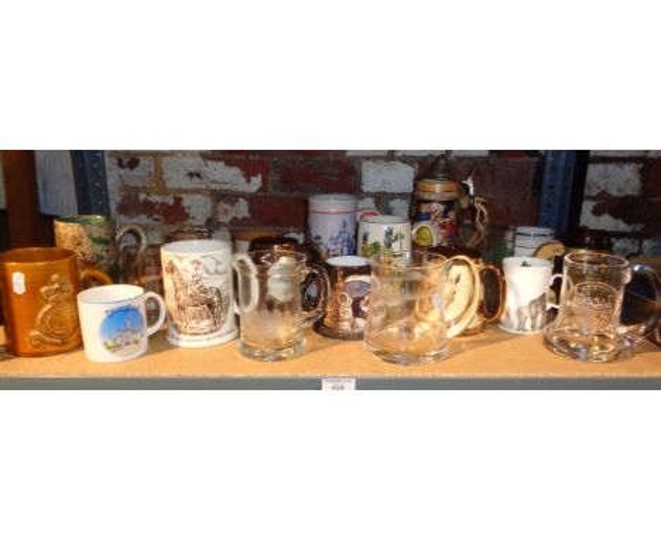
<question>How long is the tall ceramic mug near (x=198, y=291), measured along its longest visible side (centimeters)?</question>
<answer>12.3</answer>
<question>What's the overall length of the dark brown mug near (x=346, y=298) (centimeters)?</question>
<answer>10.1</answer>
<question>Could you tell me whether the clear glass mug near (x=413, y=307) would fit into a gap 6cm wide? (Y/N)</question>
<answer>N</answer>
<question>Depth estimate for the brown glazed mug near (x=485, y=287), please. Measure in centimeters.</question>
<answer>113.1</answer>
